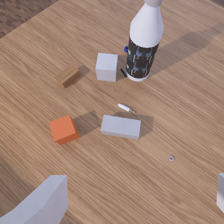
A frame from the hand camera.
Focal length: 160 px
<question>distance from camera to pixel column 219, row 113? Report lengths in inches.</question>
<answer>15.5in</answer>
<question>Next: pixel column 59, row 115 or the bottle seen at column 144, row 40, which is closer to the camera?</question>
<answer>the bottle seen at column 144, row 40</answer>
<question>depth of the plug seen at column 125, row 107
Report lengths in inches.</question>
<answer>15.5in</answer>
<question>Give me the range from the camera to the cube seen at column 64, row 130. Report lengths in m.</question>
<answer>0.341m</answer>
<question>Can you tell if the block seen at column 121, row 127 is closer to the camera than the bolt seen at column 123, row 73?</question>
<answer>yes</answer>
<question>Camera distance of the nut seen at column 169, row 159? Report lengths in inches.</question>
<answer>13.8in</answer>
